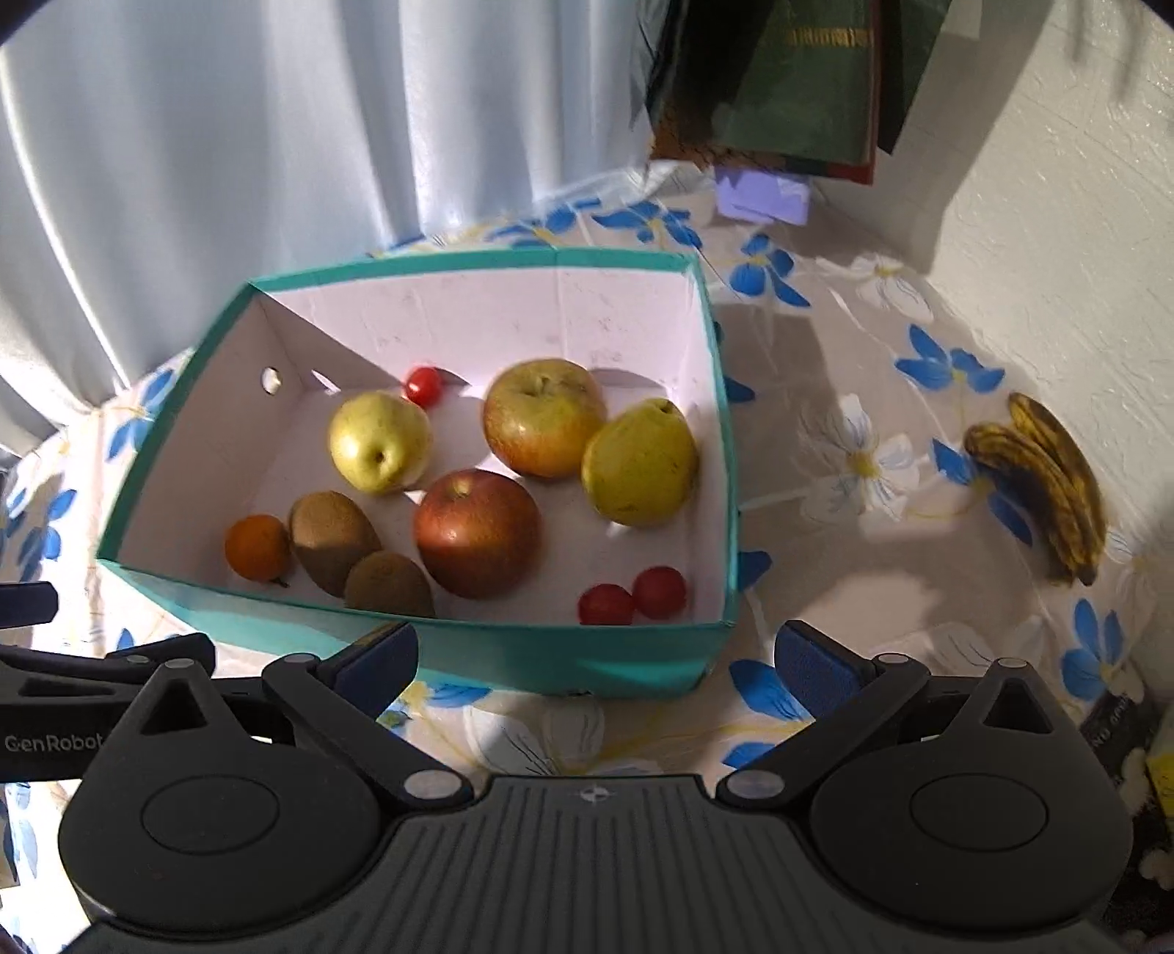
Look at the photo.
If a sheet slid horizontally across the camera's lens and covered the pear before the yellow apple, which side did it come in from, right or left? right
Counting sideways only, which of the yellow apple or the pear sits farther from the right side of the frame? the yellow apple
